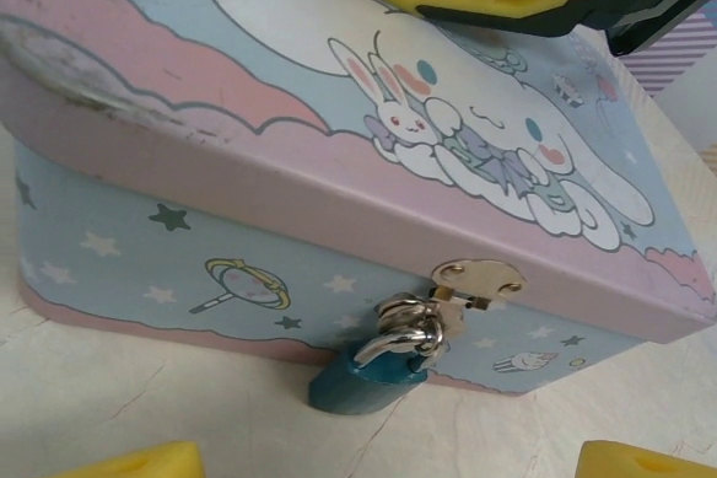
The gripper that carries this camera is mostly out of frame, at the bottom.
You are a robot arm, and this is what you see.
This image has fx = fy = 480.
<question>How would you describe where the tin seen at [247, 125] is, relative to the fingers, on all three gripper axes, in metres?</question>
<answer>0.022 to the left, 0.062 up, 0.008 forward</answer>
